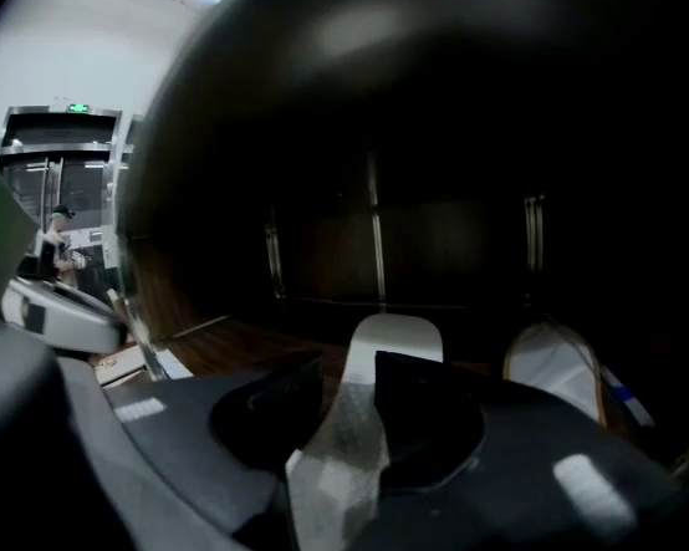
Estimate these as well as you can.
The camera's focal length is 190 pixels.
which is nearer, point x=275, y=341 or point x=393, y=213 Point x=275, y=341
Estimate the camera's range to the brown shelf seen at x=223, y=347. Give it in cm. Approx. 30.1 centimeters
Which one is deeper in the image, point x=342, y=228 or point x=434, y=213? Point x=342, y=228
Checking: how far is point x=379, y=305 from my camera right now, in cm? Approx. 48.1 centimeters
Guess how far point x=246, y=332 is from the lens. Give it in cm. Approx. 36.6 centimeters
